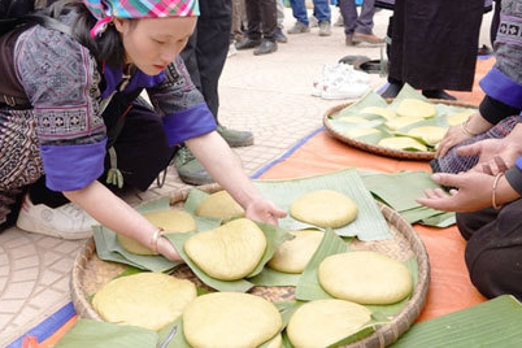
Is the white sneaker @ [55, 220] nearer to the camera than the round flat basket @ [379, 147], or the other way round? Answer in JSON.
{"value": "white sneaker"}
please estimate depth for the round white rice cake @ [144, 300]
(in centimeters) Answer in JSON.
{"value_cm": 149.6}
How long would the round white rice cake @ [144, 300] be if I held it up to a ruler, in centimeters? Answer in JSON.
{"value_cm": 19.3}
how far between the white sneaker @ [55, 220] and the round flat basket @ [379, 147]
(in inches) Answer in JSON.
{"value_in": 36.2}
